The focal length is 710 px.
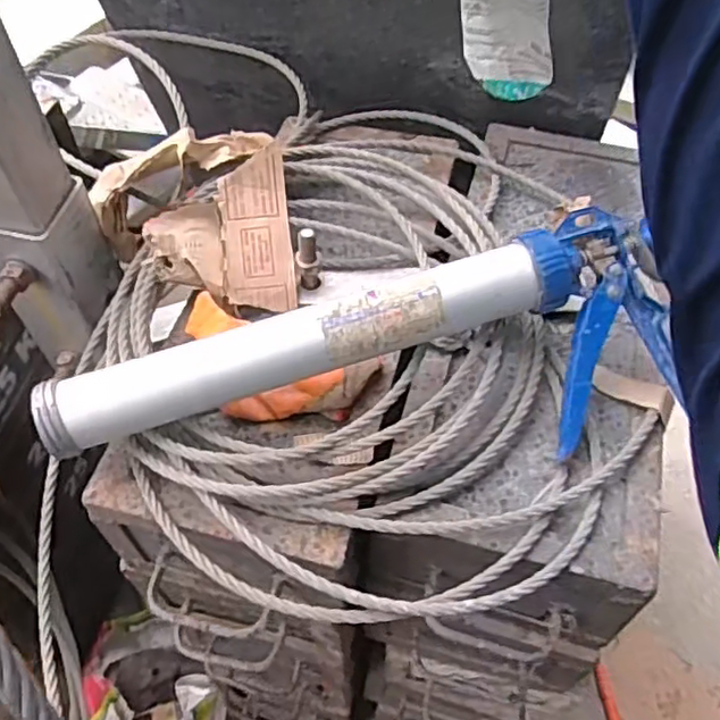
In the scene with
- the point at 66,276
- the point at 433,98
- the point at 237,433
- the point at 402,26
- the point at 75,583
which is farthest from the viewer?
the point at 75,583

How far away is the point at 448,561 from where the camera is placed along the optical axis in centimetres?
57.5

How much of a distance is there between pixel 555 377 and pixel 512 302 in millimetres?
98

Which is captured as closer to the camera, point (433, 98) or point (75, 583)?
point (433, 98)

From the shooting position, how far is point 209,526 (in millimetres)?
533

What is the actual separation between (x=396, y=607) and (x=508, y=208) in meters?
0.440

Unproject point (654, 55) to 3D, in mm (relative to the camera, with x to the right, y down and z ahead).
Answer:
(126, -131, 304)

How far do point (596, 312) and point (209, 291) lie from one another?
33.3cm

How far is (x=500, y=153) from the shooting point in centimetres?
79.8

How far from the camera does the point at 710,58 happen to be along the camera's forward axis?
284 mm

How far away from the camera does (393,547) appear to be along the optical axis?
0.611 metres

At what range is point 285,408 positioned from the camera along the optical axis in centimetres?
58.4

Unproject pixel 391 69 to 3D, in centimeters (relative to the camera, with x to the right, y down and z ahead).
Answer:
(3.7, -34.0, 82.8)

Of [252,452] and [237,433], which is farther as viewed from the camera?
[237,433]

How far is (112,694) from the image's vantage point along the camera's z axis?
3.787ft

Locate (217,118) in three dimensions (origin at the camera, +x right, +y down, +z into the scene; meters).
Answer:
(-0.192, -0.326, 0.950)

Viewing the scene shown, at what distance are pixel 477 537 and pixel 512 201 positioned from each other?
38.2 centimetres

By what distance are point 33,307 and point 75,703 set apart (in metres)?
0.492

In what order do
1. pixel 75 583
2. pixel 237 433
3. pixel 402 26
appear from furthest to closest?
1. pixel 75 583
2. pixel 402 26
3. pixel 237 433

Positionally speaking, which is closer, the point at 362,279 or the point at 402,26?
the point at 362,279

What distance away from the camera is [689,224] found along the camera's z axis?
1.018 ft

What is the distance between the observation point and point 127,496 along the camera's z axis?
0.546m
